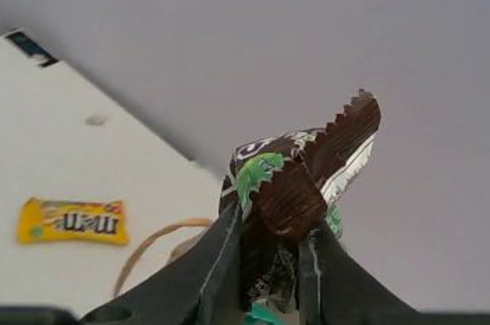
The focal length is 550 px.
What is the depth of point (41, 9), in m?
0.903
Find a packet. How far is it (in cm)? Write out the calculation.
Position in the image: (45, 220)
Endpoints: (20, 220), (124, 220)
Size in pixels = 124 - 20 = 104 px
Real size: about 13.0 cm
Depth = focal length * real size / size in pixels = 550 * 13.0 / 104 = 68.8 cm
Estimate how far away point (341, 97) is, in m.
0.623
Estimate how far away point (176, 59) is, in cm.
76.2
